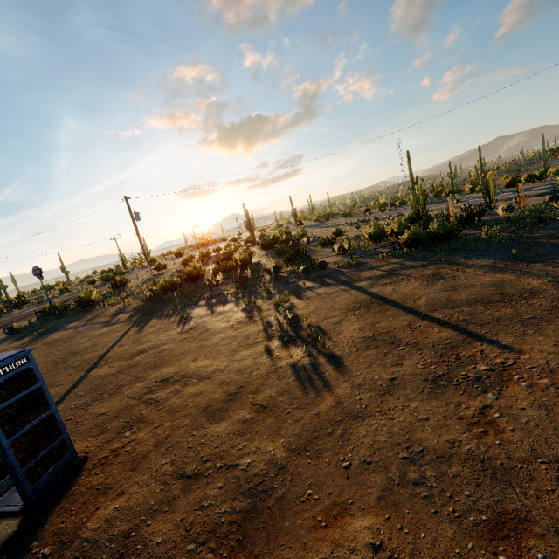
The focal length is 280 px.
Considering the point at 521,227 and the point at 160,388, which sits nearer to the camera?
the point at 160,388

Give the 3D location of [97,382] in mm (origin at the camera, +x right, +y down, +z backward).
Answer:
(-6414, 3615, -9844)

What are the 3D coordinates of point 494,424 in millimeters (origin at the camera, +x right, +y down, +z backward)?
(3418, 2309, -4438)

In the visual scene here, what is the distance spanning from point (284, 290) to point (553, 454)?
42.8 ft

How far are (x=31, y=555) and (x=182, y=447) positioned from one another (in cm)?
240

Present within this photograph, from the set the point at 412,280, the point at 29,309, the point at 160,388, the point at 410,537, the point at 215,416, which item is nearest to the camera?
the point at 410,537

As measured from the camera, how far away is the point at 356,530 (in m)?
3.47

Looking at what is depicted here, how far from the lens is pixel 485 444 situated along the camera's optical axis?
163 inches

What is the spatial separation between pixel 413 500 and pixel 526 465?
62.5 inches

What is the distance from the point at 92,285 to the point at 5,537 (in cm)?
5638

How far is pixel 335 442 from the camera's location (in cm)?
491

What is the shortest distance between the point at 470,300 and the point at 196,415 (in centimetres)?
891

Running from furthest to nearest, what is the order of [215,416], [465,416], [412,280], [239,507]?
1. [412,280]
2. [215,416]
3. [465,416]
4. [239,507]

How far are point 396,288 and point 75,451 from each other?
11.6 m

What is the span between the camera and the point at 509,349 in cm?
614

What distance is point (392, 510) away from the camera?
3619 millimetres

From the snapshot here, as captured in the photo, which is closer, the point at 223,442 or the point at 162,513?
the point at 162,513

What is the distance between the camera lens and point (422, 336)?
300 inches

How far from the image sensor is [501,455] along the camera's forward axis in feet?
12.9

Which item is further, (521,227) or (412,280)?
(521,227)

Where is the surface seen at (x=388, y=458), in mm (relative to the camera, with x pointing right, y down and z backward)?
(1678, 2769, -4312)

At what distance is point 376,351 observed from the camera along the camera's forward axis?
743 cm

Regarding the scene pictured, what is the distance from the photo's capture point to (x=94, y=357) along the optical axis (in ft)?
40.6
